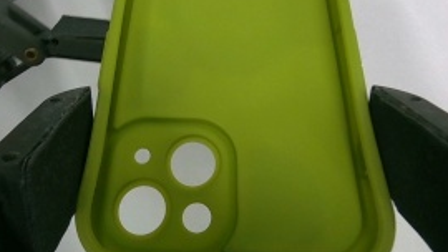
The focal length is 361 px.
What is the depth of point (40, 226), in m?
0.067
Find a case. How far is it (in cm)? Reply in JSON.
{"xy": [237, 52], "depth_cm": 10.5}
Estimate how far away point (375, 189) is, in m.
0.085
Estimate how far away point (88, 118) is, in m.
0.090
